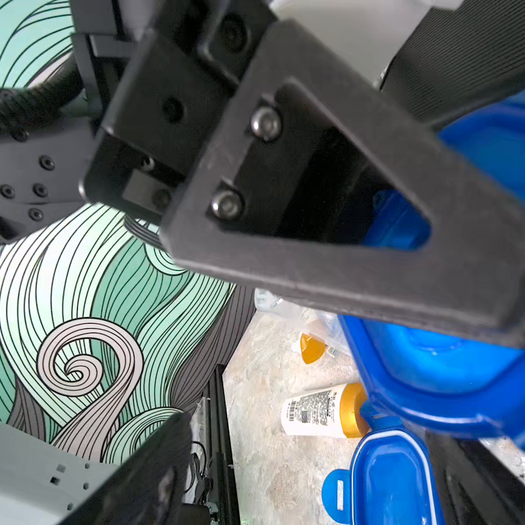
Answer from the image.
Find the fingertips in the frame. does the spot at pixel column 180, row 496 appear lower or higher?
lower
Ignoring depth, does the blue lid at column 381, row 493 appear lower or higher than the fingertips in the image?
lower
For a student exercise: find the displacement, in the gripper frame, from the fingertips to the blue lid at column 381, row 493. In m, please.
0.056 metres right, 0.152 metres down, 0.060 metres forward
